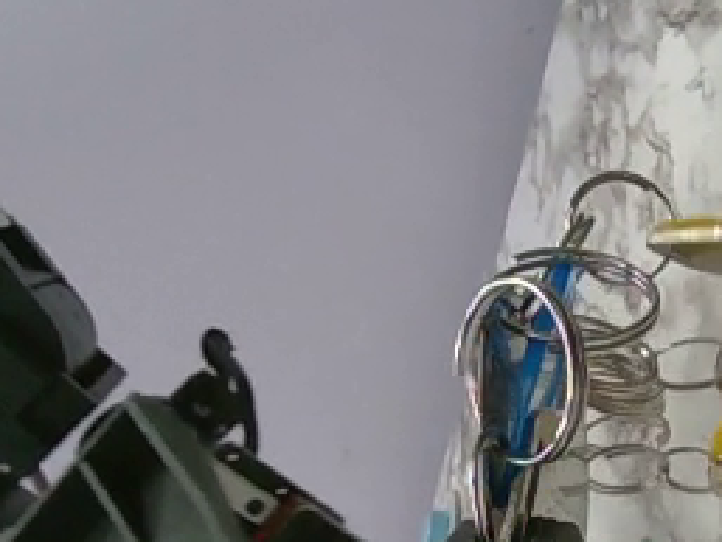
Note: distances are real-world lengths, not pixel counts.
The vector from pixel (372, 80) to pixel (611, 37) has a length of 22.7 cm.
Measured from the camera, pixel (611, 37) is 59.4 cm away.
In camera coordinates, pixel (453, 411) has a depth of 88.9 cm.
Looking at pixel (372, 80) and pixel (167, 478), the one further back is pixel (372, 80).
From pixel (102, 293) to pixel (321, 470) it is 22.0 cm.
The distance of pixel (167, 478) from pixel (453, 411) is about 61.2 cm.
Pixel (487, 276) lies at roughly 84.0 cm from the camera.
